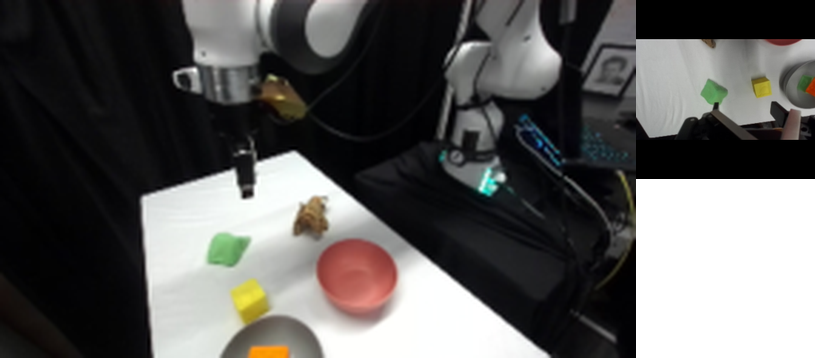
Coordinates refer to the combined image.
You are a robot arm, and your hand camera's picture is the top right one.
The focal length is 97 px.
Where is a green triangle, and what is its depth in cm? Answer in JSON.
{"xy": [714, 92], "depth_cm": 36.4}
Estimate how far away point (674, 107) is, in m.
0.456
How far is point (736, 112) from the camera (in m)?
0.448
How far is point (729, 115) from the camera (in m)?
0.456
